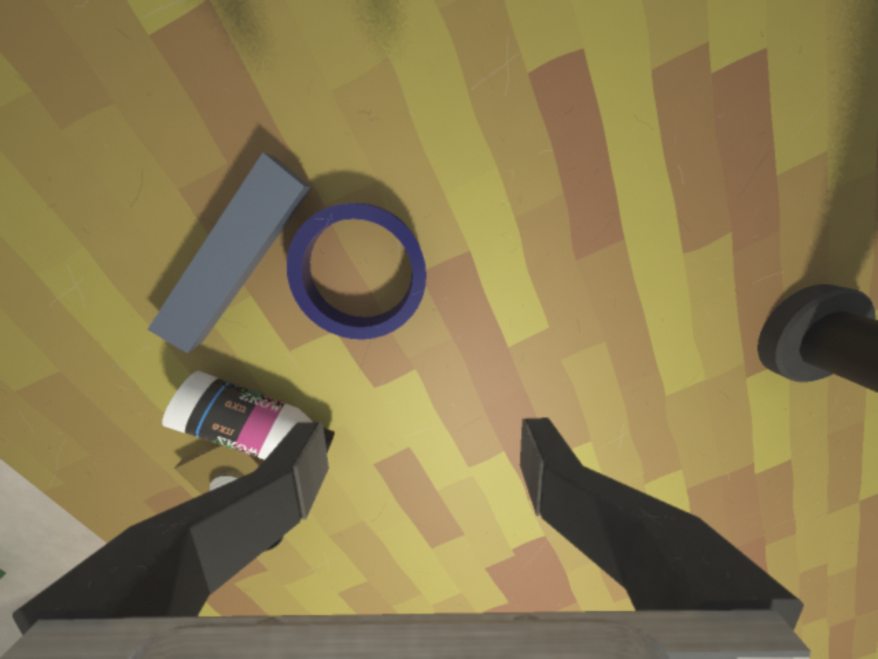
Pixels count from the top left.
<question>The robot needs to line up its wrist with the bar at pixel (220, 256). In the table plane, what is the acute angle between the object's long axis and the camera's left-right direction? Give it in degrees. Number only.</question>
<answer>49</answer>
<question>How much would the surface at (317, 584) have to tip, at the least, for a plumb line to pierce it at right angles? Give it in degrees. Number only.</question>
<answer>0</answer>
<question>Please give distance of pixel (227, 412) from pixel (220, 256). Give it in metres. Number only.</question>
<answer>0.112</answer>
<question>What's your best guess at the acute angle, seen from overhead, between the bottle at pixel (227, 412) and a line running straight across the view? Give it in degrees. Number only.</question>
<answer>29</answer>
